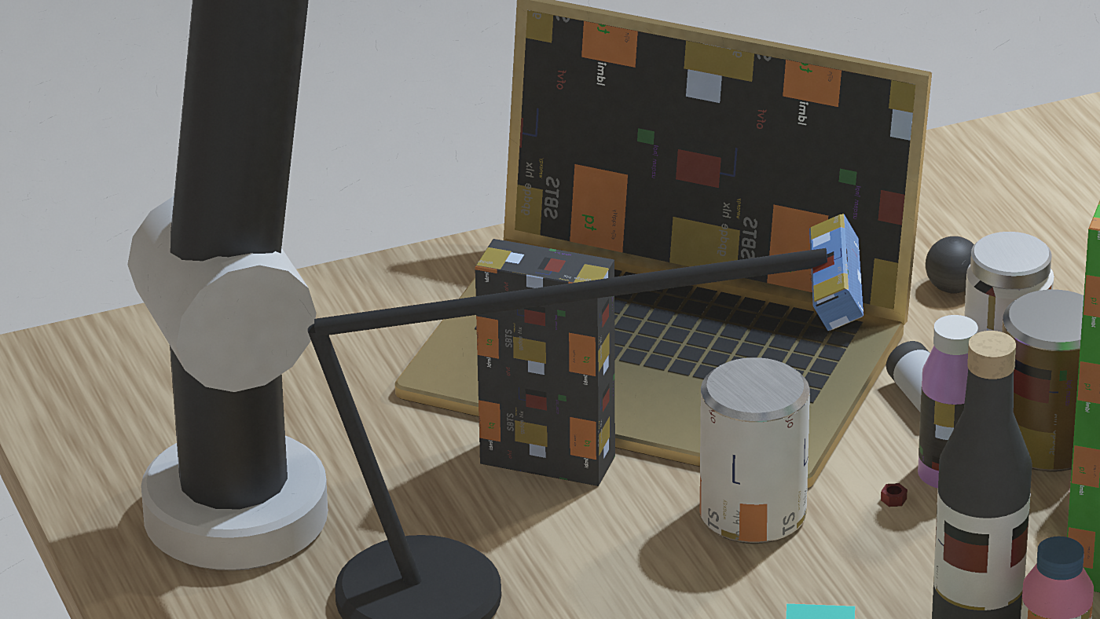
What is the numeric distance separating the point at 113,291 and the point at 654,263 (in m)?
1.614

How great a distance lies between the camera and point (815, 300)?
267.7 centimetres

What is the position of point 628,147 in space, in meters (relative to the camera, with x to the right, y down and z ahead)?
(0.059, -0.120, 3.157)

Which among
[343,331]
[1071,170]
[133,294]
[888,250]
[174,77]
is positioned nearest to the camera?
[343,331]

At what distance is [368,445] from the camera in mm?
2798

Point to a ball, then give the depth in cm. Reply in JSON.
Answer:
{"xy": [949, 263], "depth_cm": 315.0}

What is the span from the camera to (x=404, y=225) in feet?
15.765

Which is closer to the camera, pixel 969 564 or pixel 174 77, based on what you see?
pixel 969 564

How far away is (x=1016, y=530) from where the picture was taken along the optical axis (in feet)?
9.068

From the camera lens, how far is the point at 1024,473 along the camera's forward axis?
2.745 meters

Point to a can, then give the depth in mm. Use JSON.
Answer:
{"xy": [1046, 373], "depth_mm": 2937}

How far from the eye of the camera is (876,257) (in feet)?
10.213

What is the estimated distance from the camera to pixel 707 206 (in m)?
3.150

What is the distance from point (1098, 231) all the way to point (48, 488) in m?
0.772

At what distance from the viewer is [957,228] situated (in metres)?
3.252

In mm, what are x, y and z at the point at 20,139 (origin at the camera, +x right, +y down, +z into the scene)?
(-619, -199, 4970)

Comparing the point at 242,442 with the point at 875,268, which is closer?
the point at 242,442

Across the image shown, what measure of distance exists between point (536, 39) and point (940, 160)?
1.228ft

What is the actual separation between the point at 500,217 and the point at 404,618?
201.4cm
